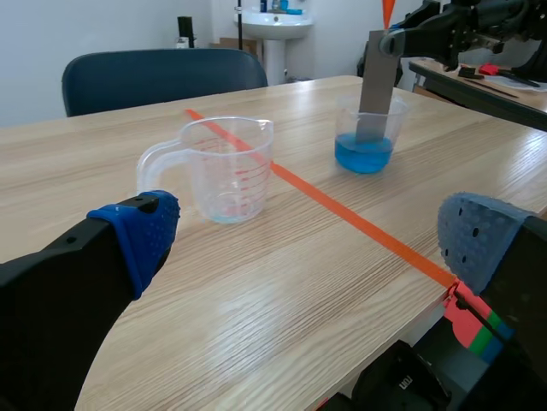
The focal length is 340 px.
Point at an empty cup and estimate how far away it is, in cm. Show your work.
Location: (226, 167)
Endpoints: (139, 162), (269, 173)
Size in pixels = √((269 - 139)² + (173 - 162)²) = 130 px
Actual size ≈ 11.9 cm
Depth = focal length · actual size / size in pixels = 340 · 11.9 / 130 = 31.1 cm
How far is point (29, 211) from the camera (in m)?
0.347
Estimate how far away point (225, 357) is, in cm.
22.7
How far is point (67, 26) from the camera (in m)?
1.724
